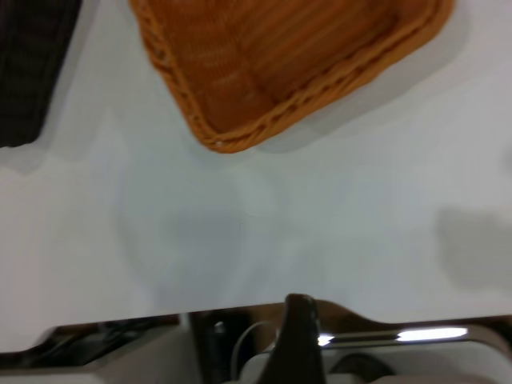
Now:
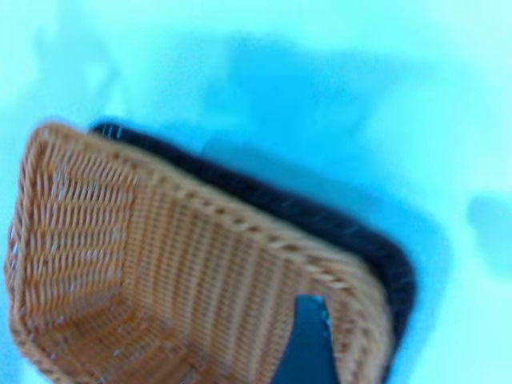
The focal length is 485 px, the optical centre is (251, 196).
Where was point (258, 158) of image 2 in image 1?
out of view
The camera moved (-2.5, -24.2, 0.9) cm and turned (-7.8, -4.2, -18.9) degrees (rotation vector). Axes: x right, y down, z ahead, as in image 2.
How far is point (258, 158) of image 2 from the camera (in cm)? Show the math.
Match in image 1: out of view, so can't triangulate
Depth by eye ≈ 40.4 cm
